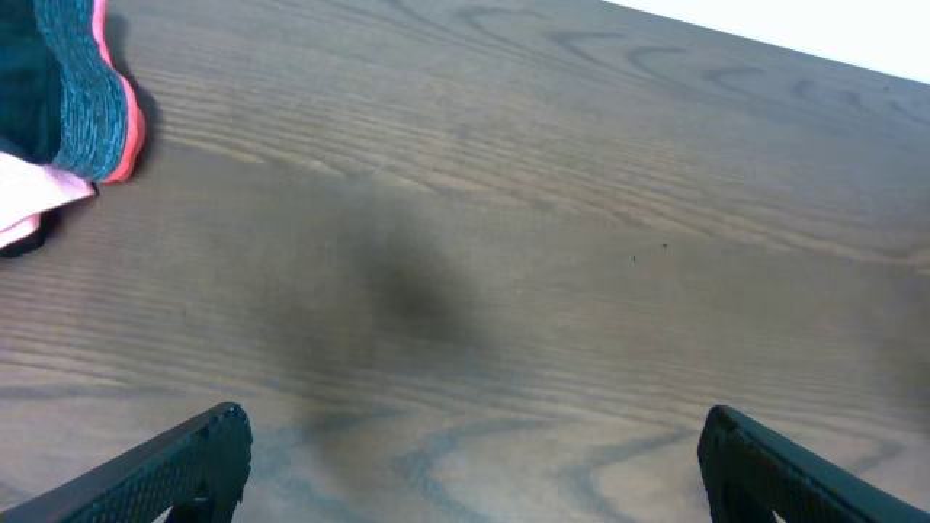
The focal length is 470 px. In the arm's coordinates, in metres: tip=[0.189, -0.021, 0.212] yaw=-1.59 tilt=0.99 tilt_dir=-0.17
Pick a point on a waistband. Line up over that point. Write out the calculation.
Waistband: pixel (80, 80)
Spot straight below the gripper: (381, 494)
Gap right in the image ≈ -0.221 m
Gap up in the image ≈ 0.231 m
Image right, in the arm's axes = (cos(yaw), sin(yaw)) = (cos(-1.59), sin(-1.59)) = (-0.019, -1.000)
Image up, in the arm's axes = (-sin(yaw), cos(yaw)) = (1.000, -0.019)
Move = gap right × image right + gap up × image up = -0.221 × (-0.019, -1.000) + 0.231 × (1.000, -0.019) = (0.235, 0.217) m
Goal = tip + move = (0.189, -0.021) + (0.235, 0.217) = (0.424, 0.196) m
Distance to move = √(0.235² + 0.217²) = 0.320 m
Lined up already (within 0.02 m)? 0.320 ≥ 0.02, so no
